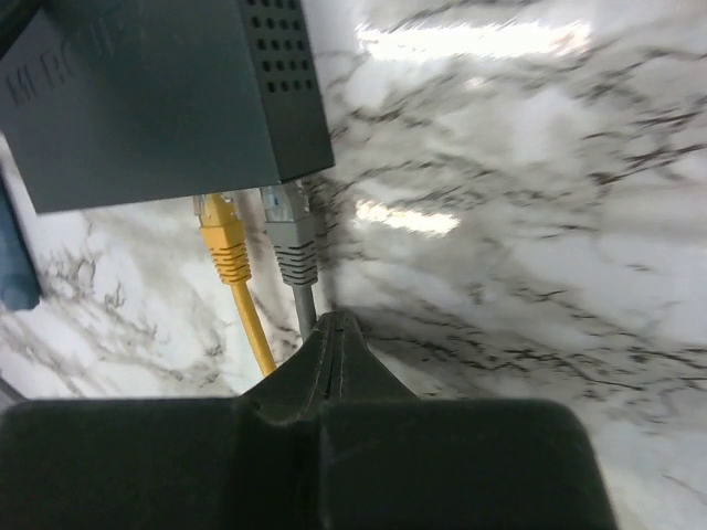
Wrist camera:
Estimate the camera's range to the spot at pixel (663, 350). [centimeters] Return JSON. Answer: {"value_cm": 10.0}
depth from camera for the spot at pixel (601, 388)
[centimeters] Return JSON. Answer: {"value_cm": 11.1}
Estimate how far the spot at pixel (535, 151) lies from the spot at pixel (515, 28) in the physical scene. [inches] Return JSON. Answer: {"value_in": 1.1}
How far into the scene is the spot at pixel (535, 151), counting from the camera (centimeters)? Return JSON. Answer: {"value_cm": 9.9}
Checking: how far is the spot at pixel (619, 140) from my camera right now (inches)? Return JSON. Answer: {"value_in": 3.5}
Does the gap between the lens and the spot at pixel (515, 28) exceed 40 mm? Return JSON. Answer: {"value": true}
